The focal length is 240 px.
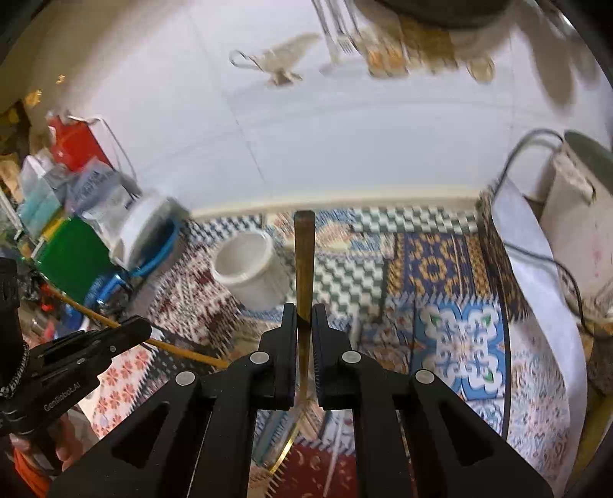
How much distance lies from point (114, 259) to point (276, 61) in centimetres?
46.7

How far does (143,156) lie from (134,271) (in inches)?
10.33

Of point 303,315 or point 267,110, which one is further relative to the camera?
point 267,110

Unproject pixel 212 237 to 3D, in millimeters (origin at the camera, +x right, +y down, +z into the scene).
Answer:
(-195, -35, 507)

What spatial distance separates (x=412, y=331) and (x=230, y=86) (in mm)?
428

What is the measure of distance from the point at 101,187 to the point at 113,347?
0.46 m

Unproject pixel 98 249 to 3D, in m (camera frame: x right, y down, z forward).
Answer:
(-0.474, -0.007, 0.407)

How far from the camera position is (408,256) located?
32.9cm

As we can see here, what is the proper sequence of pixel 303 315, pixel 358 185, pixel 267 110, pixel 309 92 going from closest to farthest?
1. pixel 303 315
2. pixel 309 92
3. pixel 267 110
4. pixel 358 185

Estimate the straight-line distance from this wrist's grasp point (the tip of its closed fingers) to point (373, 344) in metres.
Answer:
0.18

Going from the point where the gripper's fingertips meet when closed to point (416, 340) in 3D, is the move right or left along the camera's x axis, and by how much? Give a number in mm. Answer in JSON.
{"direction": "right", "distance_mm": 139}

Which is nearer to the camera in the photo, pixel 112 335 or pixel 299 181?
pixel 112 335

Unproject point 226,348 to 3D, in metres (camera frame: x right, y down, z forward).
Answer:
(-0.107, 0.140, 0.315)

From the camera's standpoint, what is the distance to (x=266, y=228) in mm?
458

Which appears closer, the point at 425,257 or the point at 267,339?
the point at 267,339

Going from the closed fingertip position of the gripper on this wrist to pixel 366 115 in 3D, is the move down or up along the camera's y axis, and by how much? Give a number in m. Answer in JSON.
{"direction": "up", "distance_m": 0.232}

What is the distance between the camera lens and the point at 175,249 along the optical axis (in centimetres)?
49.1

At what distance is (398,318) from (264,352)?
245mm

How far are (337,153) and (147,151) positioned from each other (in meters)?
0.41

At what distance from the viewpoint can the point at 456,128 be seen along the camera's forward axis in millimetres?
252

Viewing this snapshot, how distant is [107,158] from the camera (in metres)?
0.44

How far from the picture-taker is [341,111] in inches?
11.42

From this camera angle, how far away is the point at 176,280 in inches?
17.83

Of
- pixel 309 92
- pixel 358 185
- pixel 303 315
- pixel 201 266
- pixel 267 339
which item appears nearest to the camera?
pixel 267 339

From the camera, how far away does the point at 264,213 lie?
46.2 cm

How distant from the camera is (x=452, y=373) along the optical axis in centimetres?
20.3

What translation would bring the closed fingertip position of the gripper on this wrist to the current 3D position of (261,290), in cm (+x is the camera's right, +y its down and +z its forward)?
(-5.1, 1.2, 17.3)
